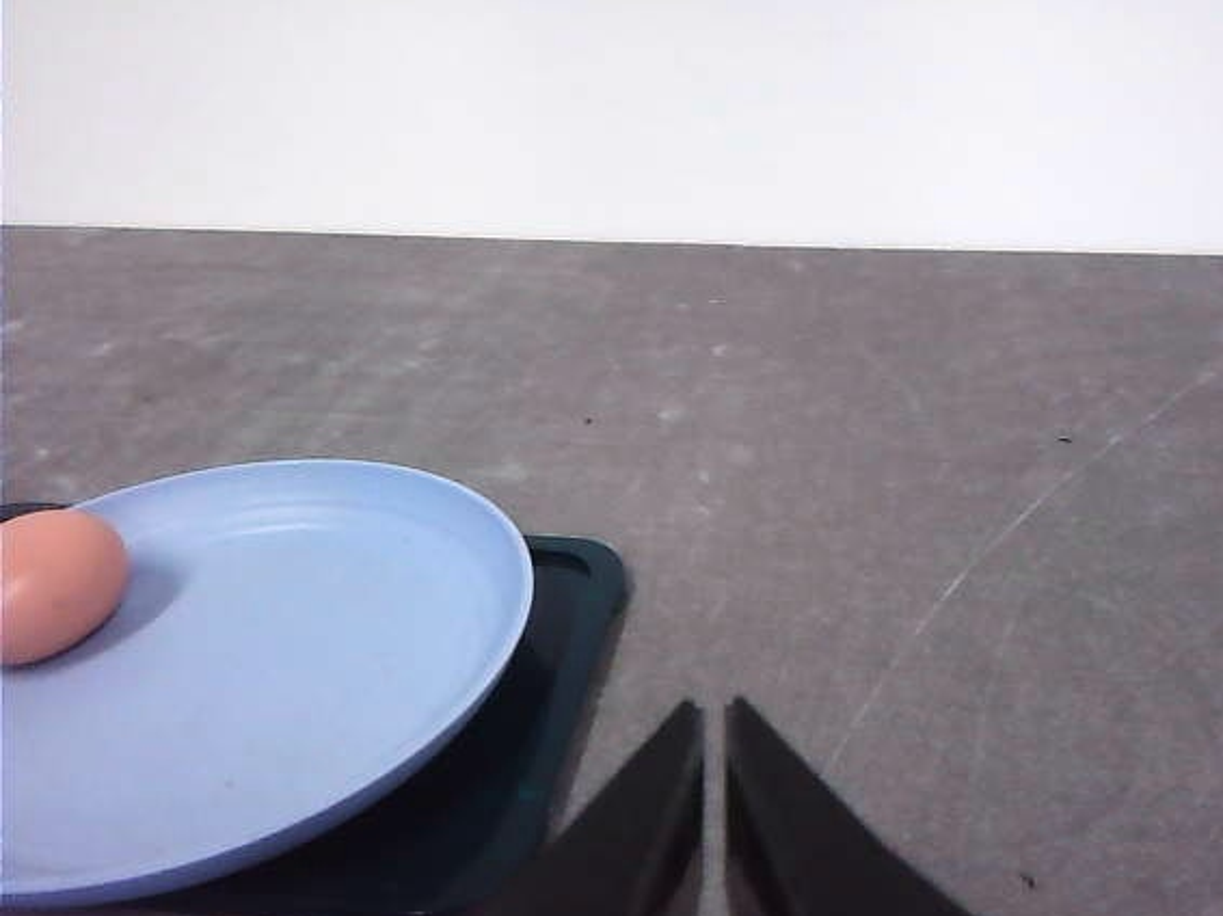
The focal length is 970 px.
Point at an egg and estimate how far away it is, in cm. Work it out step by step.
Position in the image: (52, 586)
Edge pixels: (64, 506), (64, 651)
Apparent size = 651 − 506 = 145 px
Real size ≈ 4.9 cm
Distance from the camera = focal length × real size / apparent size = 970 × 4.9 / 145 = 32.8 cm
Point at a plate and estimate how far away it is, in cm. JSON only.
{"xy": [323, 651], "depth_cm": 32.0}
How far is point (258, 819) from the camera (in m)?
0.263
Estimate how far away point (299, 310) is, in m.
0.607
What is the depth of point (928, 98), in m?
0.655
